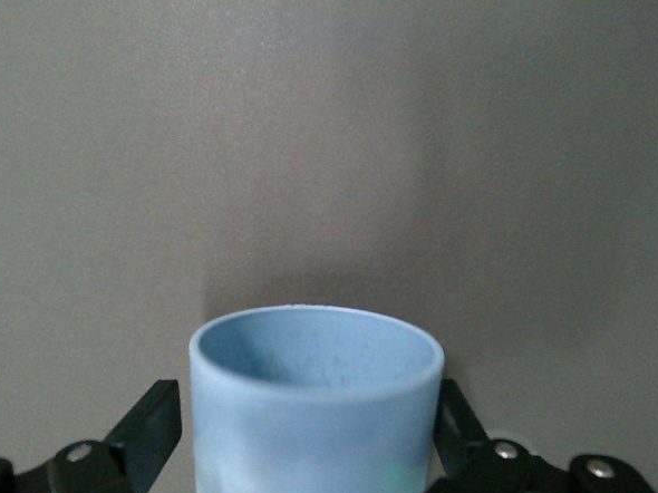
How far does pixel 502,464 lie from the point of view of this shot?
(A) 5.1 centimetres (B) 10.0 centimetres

B

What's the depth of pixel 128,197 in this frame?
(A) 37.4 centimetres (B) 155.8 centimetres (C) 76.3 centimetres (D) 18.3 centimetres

D

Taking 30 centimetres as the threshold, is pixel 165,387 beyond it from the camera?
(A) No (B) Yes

A

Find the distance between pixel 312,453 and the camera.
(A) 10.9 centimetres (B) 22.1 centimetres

A

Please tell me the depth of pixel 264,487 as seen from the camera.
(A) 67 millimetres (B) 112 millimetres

B

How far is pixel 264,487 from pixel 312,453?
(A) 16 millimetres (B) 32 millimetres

A

